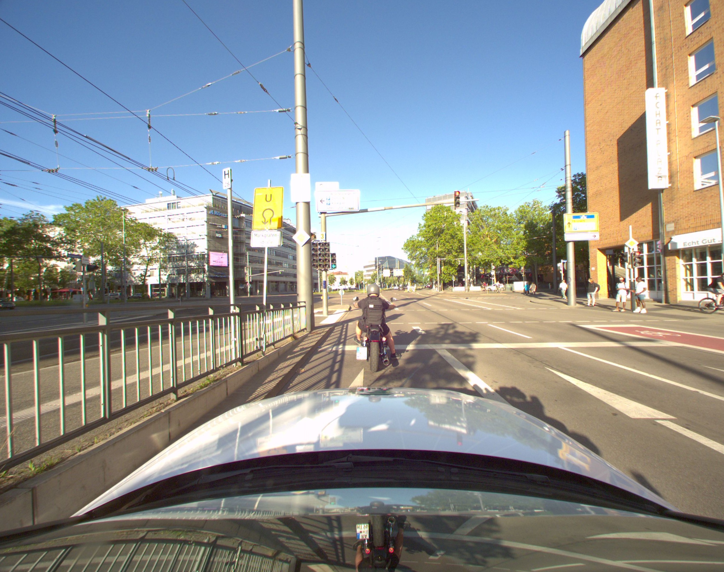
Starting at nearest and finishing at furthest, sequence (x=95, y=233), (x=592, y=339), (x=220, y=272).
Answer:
(x=592, y=339)
(x=95, y=233)
(x=220, y=272)

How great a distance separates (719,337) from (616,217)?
15.5 meters

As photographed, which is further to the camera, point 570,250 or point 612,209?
point 570,250

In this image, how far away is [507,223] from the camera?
63.2 metres

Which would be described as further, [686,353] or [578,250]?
[578,250]

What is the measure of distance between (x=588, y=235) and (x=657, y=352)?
1521 centimetres

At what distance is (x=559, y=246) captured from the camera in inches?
1405

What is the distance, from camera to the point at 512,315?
13.4 meters

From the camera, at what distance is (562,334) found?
8226mm

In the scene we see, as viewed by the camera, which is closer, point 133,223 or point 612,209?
point 612,209

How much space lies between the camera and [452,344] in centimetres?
702

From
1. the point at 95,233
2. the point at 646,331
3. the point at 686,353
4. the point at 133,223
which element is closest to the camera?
the point at 686,353

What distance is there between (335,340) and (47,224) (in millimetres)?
55870

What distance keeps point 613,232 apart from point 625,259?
269 inches

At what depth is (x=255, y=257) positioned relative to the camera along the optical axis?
251ft

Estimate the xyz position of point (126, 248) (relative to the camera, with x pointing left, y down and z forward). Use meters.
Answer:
(43.35, -6.31, 48.84)

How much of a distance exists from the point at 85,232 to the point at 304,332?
63.7 m

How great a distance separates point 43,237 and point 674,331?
67504 millimetres

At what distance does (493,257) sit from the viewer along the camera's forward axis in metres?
58.8

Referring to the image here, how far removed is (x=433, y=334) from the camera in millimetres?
8377

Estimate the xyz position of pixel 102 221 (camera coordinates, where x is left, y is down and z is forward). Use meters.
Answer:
(47.52, -11.10, 48.64)

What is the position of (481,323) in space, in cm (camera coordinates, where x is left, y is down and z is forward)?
(-446, 152, 1057)

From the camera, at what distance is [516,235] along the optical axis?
59.9m
